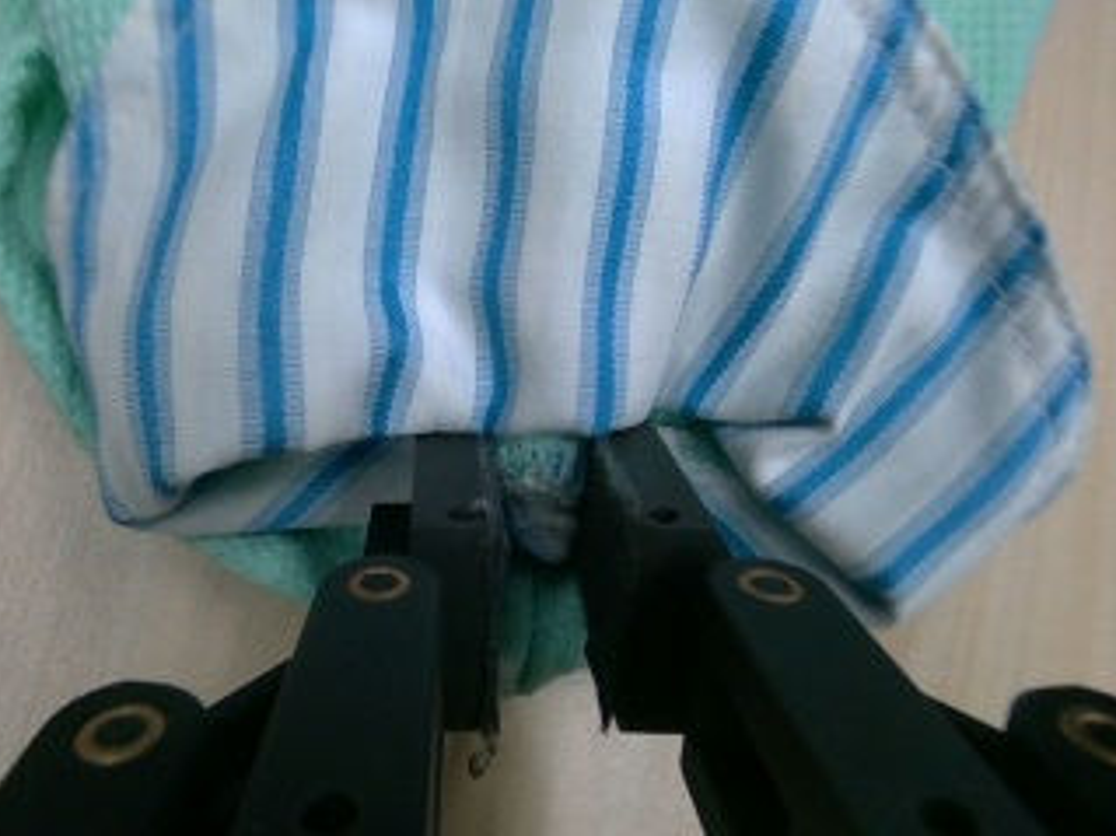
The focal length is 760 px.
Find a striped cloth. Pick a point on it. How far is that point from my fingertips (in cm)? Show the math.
Where the fingertips would meet: pixel (526, 467), depth: about 11.4 cm
Striped cloth: pixel (509, 222), depth: about 8.8 cm
Ahead = object depth - fingertip depth = 8.8 - 11.4 = -2.6 cm
Right of the fingertips: about -0.4 cm
Down from the fingertips: about -3.0 cm
Straight-line distance = sqrt(ahead^2 + right^2 + down^2) = sqrt((-2.6)^2 + (-0.4)^2 + (-3.0)^2) = 4.0 cm
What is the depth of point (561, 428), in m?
0.091
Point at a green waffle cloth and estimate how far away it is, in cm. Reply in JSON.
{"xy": [544, 631], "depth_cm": 9.4}
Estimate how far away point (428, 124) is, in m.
0.089
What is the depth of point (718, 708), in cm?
6.8
